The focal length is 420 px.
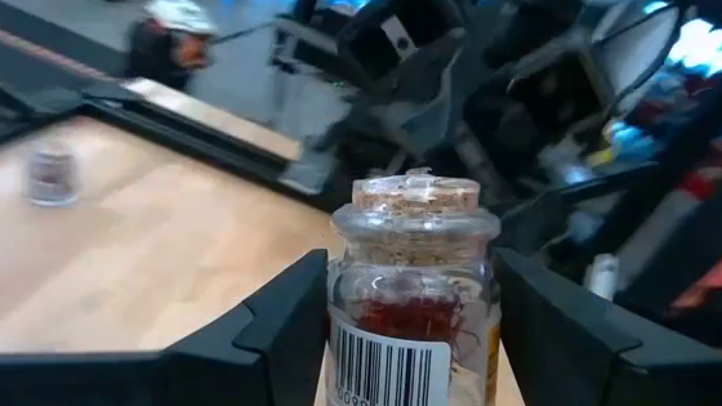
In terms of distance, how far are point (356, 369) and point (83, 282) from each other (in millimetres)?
364

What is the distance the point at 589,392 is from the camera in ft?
0.207

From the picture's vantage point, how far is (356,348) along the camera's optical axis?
0.085 meters

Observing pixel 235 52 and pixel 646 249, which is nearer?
pixel 646 249

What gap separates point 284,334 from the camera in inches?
2.59

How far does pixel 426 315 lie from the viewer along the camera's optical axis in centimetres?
8.1

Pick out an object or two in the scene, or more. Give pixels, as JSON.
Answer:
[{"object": "small glass spice jar", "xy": [411, 307]}]

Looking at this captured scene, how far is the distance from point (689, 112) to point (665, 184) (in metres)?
0.089

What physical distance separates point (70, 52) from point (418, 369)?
316.7 centimetres

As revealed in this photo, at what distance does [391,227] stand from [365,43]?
168mm

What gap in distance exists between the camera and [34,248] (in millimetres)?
370

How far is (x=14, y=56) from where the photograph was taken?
224.8cm

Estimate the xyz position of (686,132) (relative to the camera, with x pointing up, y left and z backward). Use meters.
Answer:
(0.082, -0.375, -0.469)

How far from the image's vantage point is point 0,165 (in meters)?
0.435

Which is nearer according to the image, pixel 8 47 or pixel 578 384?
pixel 578 384

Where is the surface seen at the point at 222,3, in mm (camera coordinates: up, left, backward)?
(2085, 1444, -4347)

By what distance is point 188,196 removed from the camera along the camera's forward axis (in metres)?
0.506

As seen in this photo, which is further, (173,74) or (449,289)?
(173,74)
